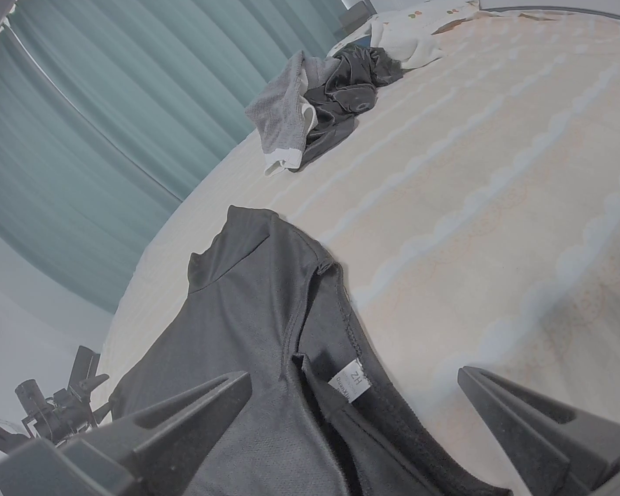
I'm checking: point (352, 170) further than 20 centimetres from the camera?
yes
Check: point (173, 208) nearer than 230 centimetres to camera?
yes
How far does the camera sit from point (189, 225)? Round it. Don't use digits.
sixty-nine centimetres
point (301, 219) or point (154, 153) nearer to camera
point (301, 219)
